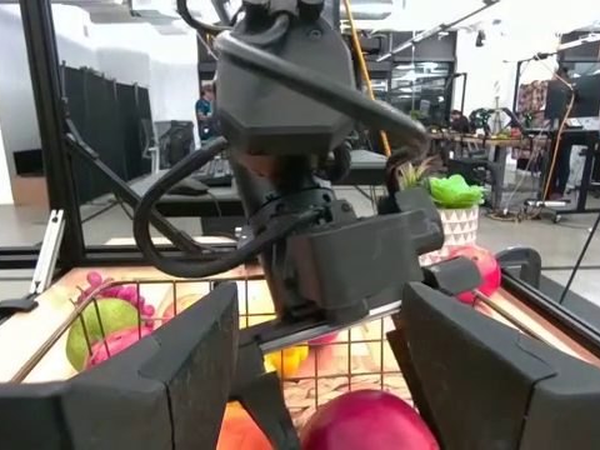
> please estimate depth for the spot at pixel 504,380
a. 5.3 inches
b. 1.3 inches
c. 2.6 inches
c
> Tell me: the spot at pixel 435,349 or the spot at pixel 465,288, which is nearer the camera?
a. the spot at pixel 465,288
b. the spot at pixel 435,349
b
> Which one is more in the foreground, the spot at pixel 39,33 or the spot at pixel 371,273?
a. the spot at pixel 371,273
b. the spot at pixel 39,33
a
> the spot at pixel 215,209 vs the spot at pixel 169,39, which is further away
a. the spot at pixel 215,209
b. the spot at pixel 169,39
b
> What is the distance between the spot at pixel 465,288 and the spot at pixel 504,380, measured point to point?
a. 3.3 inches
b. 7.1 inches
b
